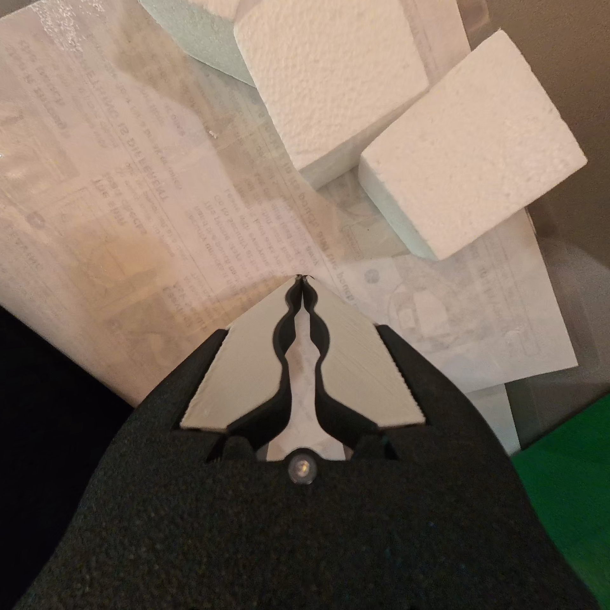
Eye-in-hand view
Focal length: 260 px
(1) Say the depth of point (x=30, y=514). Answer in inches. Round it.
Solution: 5 inches
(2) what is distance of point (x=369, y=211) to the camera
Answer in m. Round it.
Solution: 0.14 meters
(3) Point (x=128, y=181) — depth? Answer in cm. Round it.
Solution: 15 centimeters
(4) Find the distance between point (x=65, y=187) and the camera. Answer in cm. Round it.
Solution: 15 centimeters
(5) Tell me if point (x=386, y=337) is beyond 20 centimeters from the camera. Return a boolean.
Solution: false
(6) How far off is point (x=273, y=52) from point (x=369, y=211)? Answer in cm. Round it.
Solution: 8 centimeters
